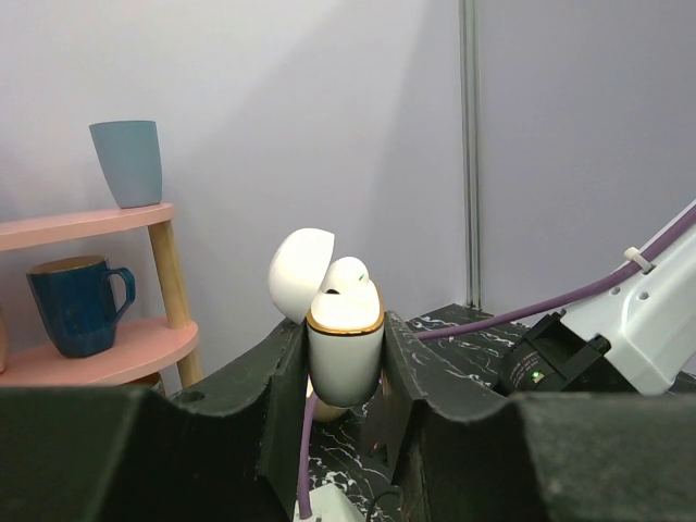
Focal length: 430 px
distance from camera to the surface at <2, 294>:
0.573 metres
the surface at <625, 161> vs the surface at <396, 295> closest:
The surface at <625, 161>
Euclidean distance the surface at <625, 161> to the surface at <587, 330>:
0.650 metres
